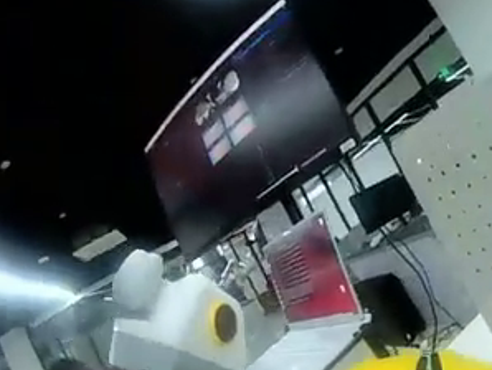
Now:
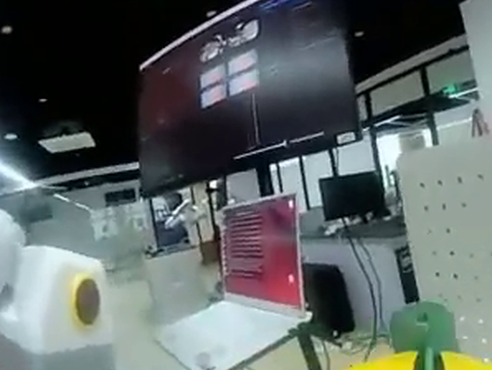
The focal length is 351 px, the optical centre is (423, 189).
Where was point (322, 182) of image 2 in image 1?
[353, 200]
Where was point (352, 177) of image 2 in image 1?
[379, 185]
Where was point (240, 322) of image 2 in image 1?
[307, 344]
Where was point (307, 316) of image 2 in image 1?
[367, 317]
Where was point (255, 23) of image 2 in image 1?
[233, 75]
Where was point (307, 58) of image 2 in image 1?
[290, 87]
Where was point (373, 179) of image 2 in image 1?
[399, 180]
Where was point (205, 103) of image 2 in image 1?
[214, 160]
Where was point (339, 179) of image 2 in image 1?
[367, 191]
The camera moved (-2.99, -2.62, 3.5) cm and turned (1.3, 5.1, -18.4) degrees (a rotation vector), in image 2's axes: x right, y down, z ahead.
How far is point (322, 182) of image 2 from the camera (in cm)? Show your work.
Same point in image 1: (353, 200)
Lens distortion: small
Corrected for the turn = (353, 200) rotated by (-1.3, -5.1, 18.4) degrees = (319, 180)
Parallax in x = 319 - 322 = -3 px, too small to triangulate
Estimated depth ~ 274.1 cm
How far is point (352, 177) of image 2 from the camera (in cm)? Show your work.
Same point in image 1: (379, 185)
Lens distortion: small
Corrected for the turn = (379, 185) rotated by (-1.3, -5.1, 18.4) degrees = (350, 174)
Parallax in y = 174 - 177 = -3 px, too small to triangulate
Estimated depth ~ 295.2 cm
